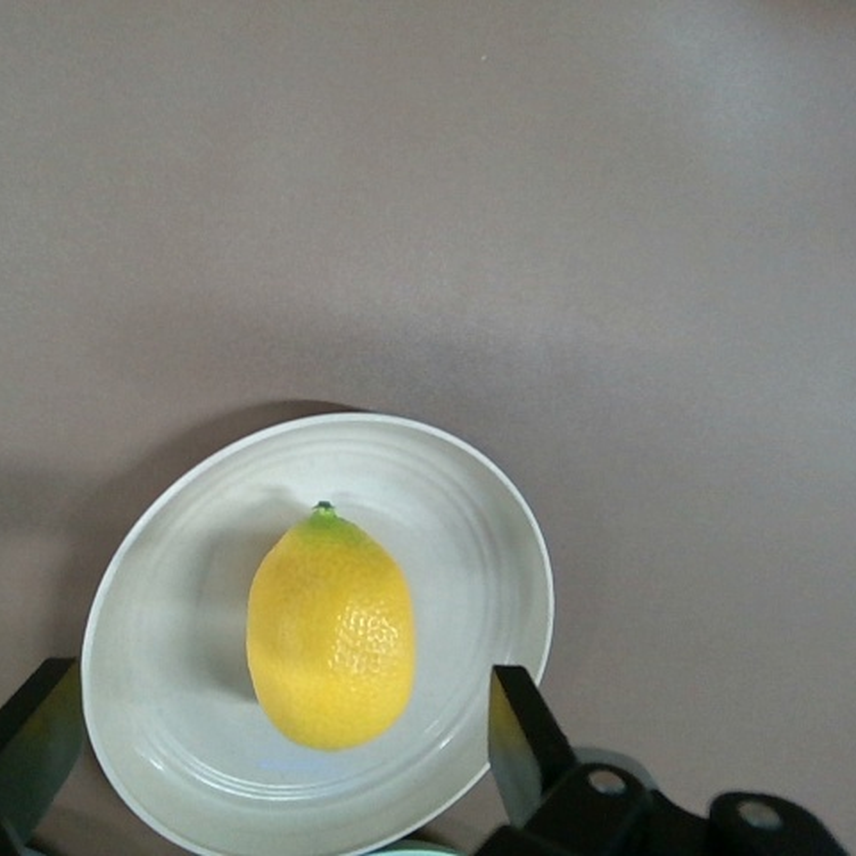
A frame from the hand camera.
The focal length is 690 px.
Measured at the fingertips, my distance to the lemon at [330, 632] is 0.07m.
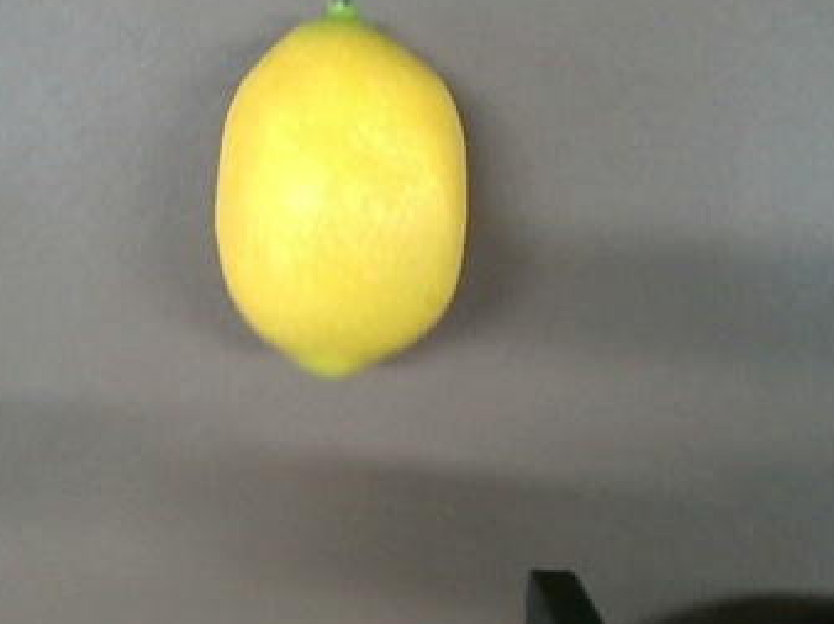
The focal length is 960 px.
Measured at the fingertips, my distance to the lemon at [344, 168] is 0.10m.
